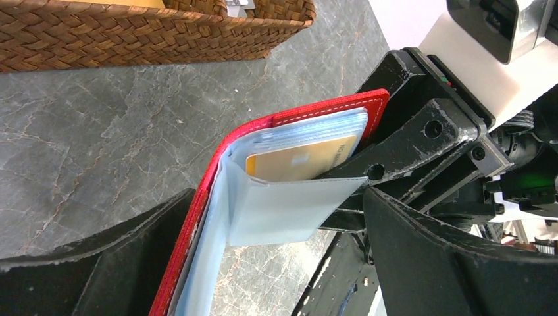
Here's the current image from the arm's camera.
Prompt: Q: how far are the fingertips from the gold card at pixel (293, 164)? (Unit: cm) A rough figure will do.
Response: around 2 cm

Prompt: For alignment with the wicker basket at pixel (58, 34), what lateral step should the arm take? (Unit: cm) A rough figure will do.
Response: left by 12 cm

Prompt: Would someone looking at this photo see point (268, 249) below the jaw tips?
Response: yes

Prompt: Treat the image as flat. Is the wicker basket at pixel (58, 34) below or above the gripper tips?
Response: above

